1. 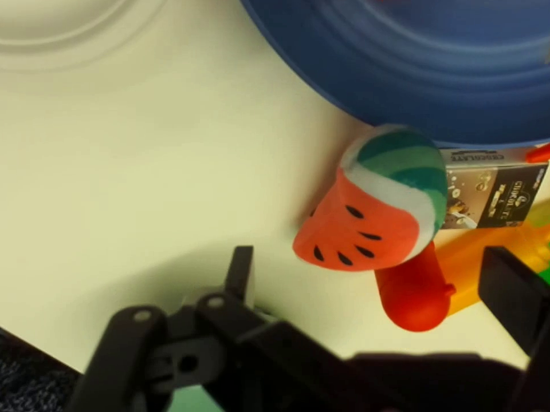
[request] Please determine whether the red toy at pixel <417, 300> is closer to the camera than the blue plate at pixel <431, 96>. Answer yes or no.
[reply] No.
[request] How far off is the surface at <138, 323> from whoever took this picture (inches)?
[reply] 4.1 inches.
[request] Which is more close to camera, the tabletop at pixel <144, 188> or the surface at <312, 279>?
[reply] The tabletop at pixel <144, 188>.
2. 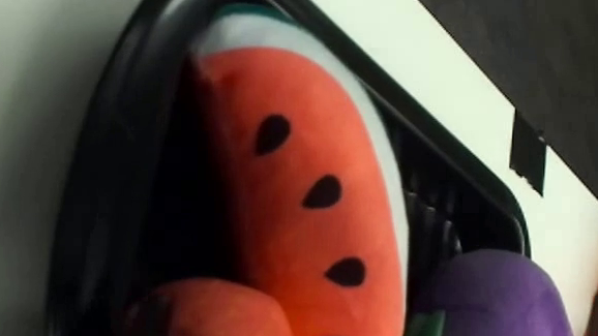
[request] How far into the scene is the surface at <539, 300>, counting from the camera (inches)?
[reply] 11.1 inches.
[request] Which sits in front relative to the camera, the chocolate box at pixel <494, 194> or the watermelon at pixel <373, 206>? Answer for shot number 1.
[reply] The watermelon.
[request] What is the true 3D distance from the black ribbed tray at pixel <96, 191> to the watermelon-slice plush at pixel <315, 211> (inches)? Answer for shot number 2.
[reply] 2.2 inches.
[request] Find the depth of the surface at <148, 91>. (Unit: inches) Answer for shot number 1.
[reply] 8.3 inches.
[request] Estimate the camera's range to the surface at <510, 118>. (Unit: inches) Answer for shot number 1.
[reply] 7.6 inches.
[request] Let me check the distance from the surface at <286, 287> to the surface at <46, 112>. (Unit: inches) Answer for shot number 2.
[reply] 2.9 inches.
